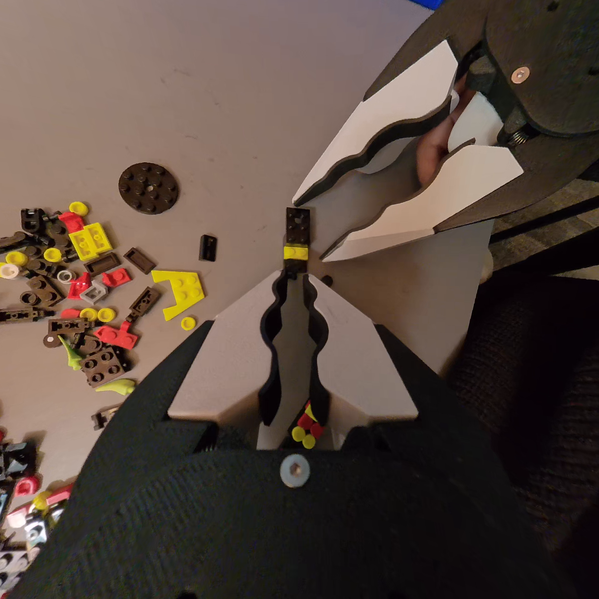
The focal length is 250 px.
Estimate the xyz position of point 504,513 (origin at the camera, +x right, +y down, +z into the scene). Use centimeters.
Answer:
(3.9, 4.1, 4.8)

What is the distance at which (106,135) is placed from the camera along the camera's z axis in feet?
0.51

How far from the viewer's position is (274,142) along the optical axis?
18.0 cm

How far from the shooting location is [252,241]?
169 millimetres

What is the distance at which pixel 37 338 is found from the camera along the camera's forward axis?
13.5cm

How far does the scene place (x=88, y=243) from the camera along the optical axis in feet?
0.46

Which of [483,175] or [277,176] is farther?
[277,176]

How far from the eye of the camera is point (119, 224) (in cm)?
15.1

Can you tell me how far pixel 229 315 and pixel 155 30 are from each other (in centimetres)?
21.1

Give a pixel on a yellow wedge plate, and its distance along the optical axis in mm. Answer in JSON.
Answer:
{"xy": [181, 291], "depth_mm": 151}

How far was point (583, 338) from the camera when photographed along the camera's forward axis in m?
0.17

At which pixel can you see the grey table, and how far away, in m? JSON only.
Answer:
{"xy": [226, 97], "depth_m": 0.175}

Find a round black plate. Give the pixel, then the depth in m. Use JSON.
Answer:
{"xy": [148, 188], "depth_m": 0.156}

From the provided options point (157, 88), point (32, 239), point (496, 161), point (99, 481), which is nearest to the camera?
point (99, 481)

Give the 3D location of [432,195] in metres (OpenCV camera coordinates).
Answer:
(0.066, -0.052, 0.125)

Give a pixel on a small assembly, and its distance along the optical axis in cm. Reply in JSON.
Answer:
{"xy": [296, 240], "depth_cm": 16.9}

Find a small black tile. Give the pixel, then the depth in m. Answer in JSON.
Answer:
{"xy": [207, 248], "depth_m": 0.159}

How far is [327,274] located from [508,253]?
138.8 cm

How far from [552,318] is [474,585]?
222 millimetres

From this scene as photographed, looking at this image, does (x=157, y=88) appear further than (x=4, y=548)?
Yes

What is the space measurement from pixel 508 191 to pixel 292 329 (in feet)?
0.43

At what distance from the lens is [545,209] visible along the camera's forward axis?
4.108ft
